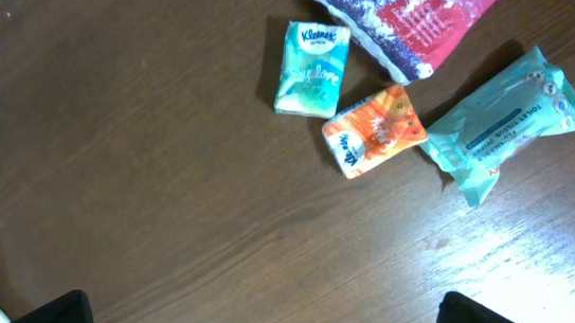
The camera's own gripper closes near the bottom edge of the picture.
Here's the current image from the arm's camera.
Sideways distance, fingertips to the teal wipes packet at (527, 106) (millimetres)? 211 millimetres to the right
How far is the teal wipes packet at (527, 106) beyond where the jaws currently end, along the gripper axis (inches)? 8 inches
